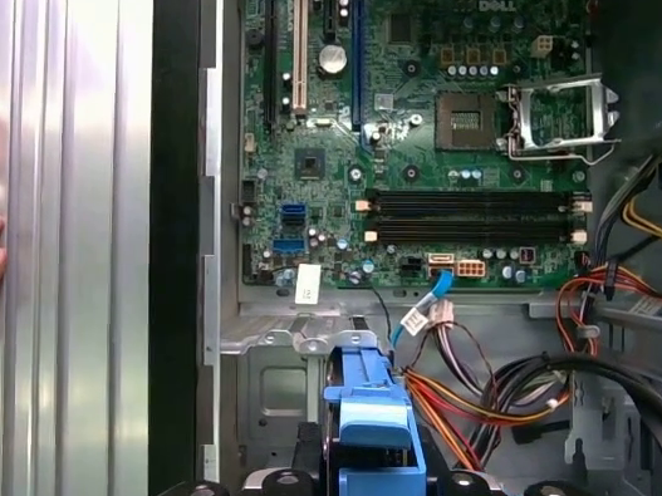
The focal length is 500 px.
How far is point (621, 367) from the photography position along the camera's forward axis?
0.899 feet

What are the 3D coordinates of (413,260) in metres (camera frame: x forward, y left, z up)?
(0.334, -0.056, -0.008)

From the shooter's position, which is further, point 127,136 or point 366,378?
point 127,136

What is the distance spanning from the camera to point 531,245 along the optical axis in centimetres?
34.2

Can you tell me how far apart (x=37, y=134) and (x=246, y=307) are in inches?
8.12

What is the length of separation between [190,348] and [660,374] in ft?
0.803

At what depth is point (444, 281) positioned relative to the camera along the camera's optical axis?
30.0 centimetres

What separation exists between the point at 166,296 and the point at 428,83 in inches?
9.62

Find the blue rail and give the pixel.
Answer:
(376, 426)

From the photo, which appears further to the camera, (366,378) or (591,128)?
(591,128)

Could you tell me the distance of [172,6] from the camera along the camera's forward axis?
196mm

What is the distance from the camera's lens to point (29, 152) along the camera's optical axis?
37.2 centimetres

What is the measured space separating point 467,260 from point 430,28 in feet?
0.544

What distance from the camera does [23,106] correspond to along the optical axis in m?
0.373

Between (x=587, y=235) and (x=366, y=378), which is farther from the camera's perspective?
(x=587, y=235)

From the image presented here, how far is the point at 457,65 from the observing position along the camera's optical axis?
1.141 ft

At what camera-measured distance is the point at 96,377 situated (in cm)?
36.9

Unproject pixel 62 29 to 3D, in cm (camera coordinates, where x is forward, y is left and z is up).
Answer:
(37.4, 20.3, 16.5)
